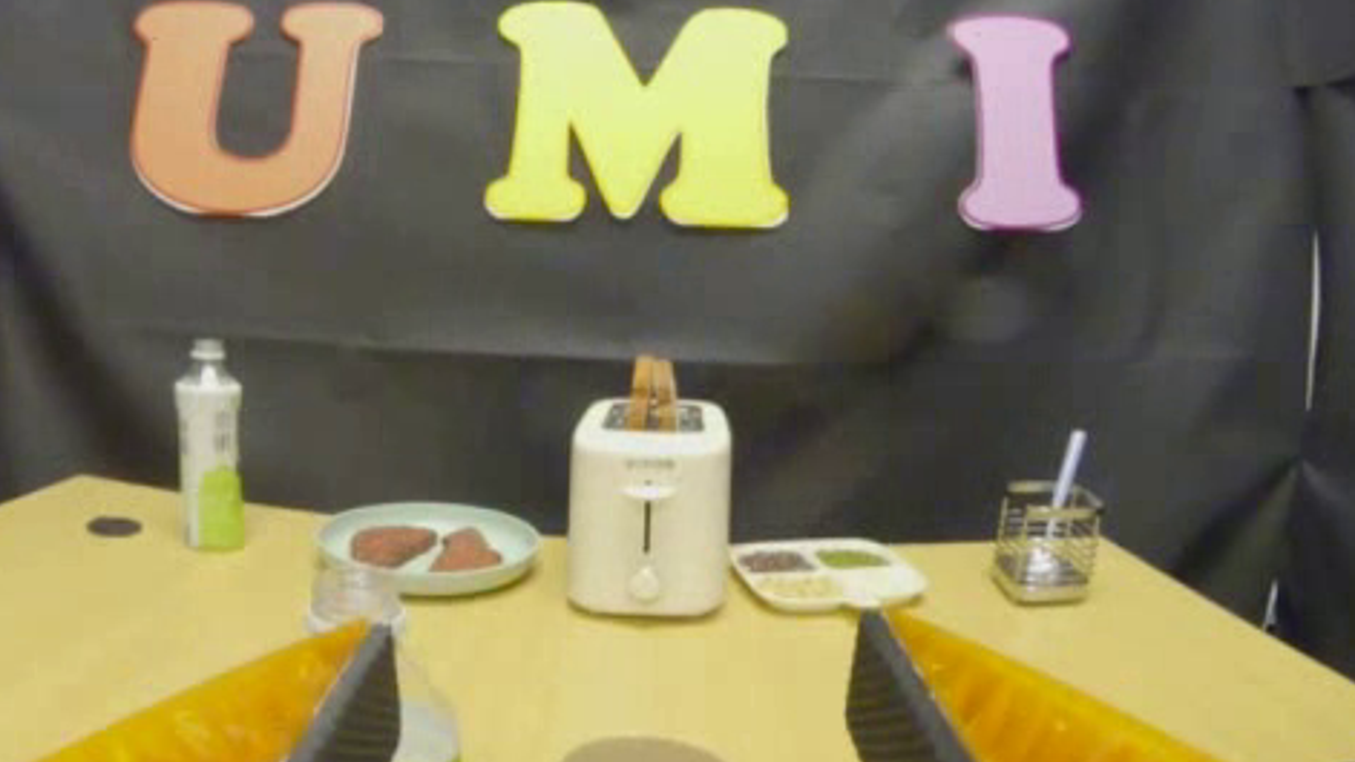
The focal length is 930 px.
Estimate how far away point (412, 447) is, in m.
0.945
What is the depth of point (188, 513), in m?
0.706
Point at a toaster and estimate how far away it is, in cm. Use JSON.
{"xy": [645, 530], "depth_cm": 65.6}
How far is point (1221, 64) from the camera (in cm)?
98.6
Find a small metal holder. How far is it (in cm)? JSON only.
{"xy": [1039, 524], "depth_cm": 69.4}
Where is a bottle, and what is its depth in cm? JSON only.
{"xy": [211, 395], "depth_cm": 70.9}
